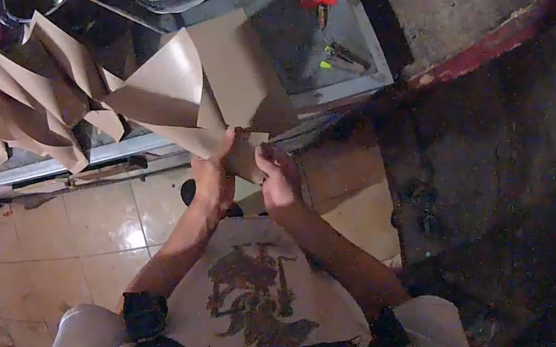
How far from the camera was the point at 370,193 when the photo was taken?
4.944ft

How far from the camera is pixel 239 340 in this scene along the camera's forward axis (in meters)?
0.286

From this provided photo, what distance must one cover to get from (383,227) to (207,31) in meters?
1.218

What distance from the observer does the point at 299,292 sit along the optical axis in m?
0.377

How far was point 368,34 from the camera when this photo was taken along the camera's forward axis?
0.624 metres

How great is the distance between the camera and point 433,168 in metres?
1.521

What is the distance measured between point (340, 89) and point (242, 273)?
15.86 inches

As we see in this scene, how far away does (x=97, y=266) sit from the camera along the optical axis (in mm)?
1427

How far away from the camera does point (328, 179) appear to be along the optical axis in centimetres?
150.7

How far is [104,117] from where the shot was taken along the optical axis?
1.858ft

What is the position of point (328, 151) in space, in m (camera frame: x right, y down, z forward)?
(0.227, -0.095, 1.432)

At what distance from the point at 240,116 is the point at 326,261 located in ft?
1.010

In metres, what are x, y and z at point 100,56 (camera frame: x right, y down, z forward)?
(-0.329, -0.212, 0.498)

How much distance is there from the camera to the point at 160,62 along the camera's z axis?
0.409 metres

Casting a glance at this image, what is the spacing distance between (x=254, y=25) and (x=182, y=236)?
1.428ft

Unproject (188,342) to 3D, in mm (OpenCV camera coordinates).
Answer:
(-79, 174, 279)
